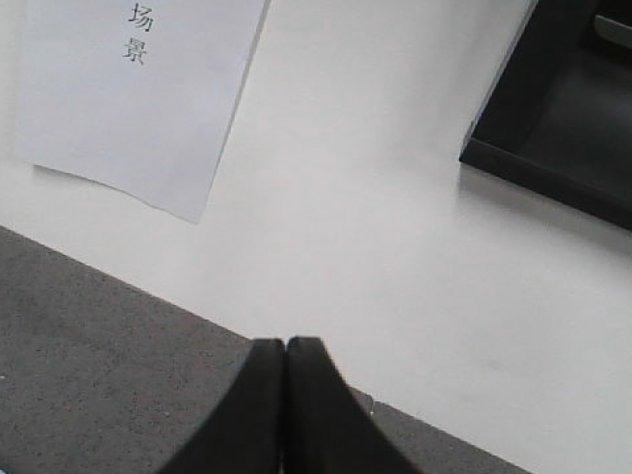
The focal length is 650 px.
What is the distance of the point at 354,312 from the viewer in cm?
68.4

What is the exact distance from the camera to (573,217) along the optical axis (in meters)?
0.583

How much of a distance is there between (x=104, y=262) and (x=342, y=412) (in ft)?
2.289

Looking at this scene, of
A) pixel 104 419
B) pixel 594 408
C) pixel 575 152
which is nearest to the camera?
pixel 575 152

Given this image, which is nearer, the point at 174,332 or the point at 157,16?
the point at 157,16

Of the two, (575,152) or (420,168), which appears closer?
(575,152)

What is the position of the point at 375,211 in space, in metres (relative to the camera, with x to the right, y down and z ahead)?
(0.057, -0.024, 0.629)

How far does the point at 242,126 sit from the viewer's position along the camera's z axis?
24.62 inches

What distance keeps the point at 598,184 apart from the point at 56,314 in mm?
523

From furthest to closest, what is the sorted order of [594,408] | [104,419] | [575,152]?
[594,408] → [104,419] → [575,152]

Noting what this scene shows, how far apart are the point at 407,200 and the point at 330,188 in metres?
0.074

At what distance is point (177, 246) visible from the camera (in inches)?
27.82

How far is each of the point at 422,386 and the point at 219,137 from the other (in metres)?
0.334

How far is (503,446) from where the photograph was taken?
702 mm

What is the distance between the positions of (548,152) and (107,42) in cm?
40.5

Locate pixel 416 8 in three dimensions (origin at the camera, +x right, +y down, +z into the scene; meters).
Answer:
(0.083, -0.188, 0.540)

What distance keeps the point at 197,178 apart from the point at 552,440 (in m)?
0.449

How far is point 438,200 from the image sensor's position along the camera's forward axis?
607mm

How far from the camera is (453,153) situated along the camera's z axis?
0.585m

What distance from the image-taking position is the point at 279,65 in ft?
1.935

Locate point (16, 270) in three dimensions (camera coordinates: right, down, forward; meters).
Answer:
(-0.327, 0.036, 0.706)

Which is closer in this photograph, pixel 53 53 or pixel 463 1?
pixel 463 1

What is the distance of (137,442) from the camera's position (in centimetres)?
57.1
